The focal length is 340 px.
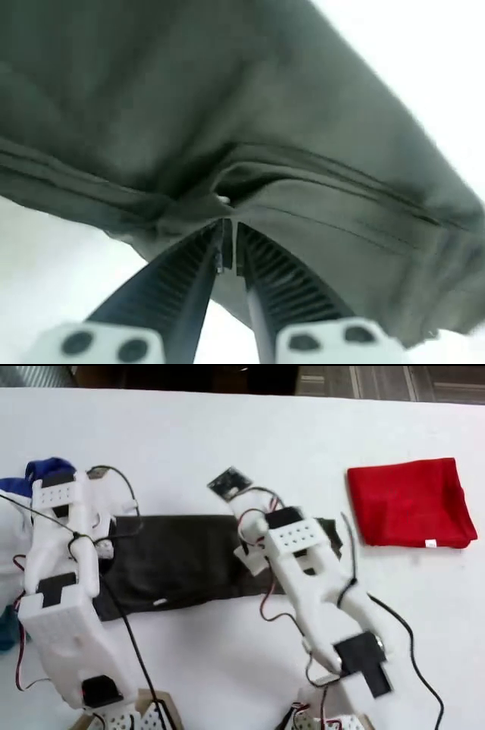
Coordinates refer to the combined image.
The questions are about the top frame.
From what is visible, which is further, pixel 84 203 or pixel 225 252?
pixel 84 203

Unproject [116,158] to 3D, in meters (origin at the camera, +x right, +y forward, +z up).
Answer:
(-0.058, 0.149, 0.010)

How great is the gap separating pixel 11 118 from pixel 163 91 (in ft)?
0.210

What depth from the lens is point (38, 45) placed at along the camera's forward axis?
5.40 inches

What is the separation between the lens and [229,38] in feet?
0.461

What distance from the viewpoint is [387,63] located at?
151 mm

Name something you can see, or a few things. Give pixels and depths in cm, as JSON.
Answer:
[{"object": "dark cloth", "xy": [250, 173], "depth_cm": 15.1}]

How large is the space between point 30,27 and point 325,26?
11.9cm

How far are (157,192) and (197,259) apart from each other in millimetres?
58

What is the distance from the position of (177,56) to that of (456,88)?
0.124 meters

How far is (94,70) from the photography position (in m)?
0.140

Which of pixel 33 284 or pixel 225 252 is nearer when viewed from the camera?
pixel 225 252

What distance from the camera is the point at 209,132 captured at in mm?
149

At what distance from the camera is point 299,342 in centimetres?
7.4

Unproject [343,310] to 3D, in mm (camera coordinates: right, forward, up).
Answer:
(23, 85, -32)

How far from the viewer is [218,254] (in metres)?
0.118

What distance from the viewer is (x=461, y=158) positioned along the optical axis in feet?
0.537

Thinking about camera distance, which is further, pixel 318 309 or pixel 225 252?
pixel 225 252
